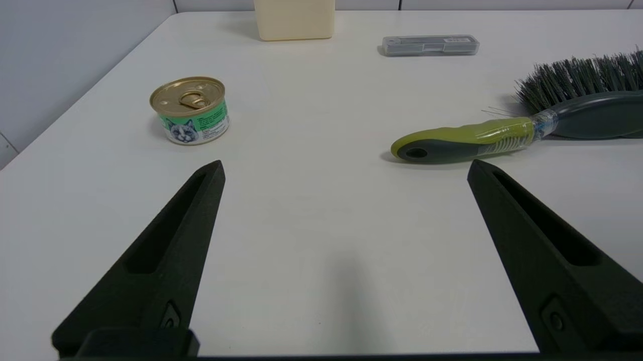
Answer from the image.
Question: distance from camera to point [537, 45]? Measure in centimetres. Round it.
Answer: Around 47 centimetres.

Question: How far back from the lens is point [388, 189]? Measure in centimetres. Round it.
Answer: Around 25 centimetres.

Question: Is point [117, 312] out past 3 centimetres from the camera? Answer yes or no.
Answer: Yes.

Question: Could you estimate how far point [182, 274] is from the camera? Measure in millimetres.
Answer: Around 81 millimetres.

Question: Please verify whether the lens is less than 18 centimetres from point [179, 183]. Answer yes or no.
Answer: No.

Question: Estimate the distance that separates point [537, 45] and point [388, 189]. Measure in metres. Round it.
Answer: Around 0.40 metres.

